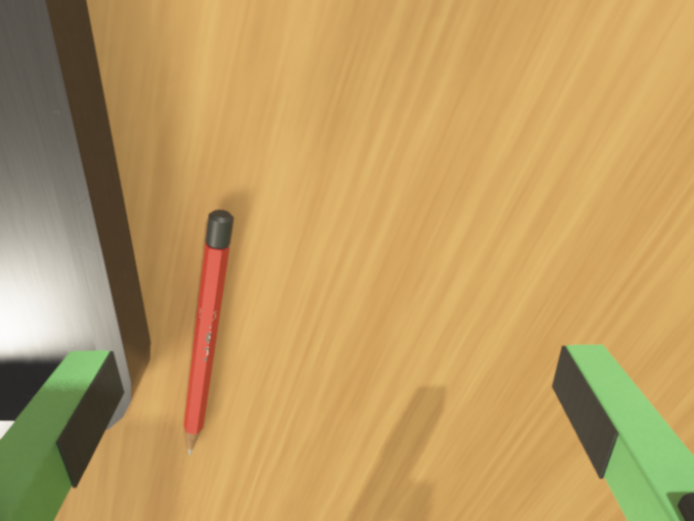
From the viewpoint of this photo, the spot at pixel (72, 340) is 16.8 cm away.
From the viewpoint of this photo, the pencil near (207, 321) is 16.1 cm away.
From the viewpoint of this photo, the spot at pixel (578, 476) is 21.1 cm away.
From the viewpoint of this photo, the spot at pixel (129, 490) is 21.0 cm away.
From the viewpoint of this photo, the spot at pixel (184, 329) is 17.1 cm away.
